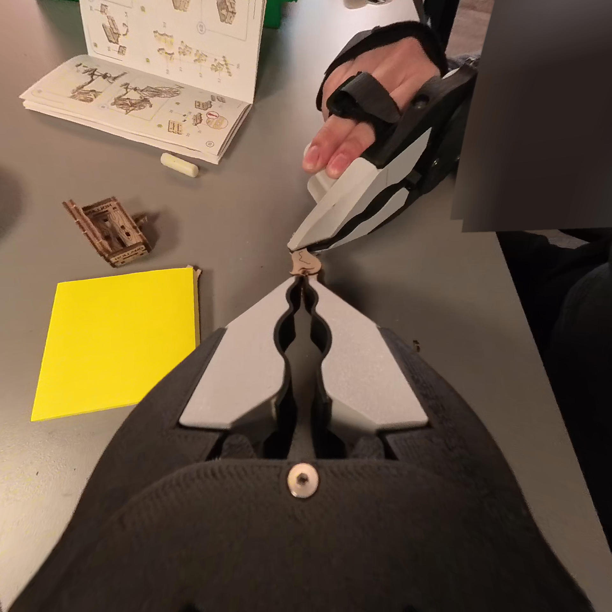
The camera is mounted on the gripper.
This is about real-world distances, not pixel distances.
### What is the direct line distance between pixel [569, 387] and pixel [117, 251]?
Approx. 370 millimeters

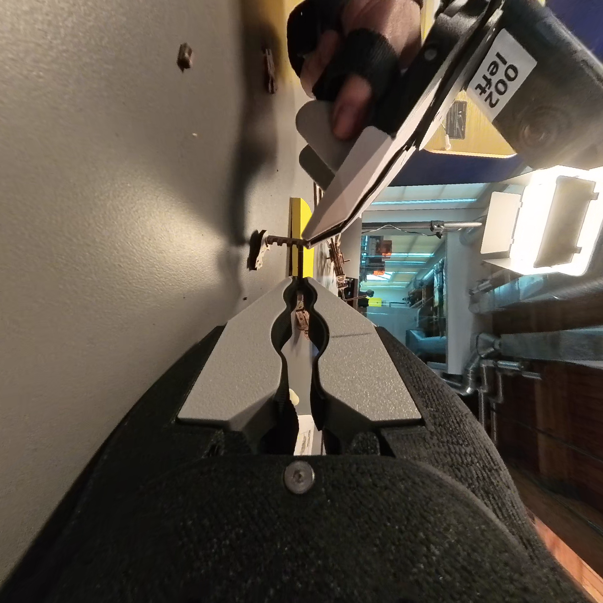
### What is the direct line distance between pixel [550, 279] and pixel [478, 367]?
Approx. 2203 millimeters

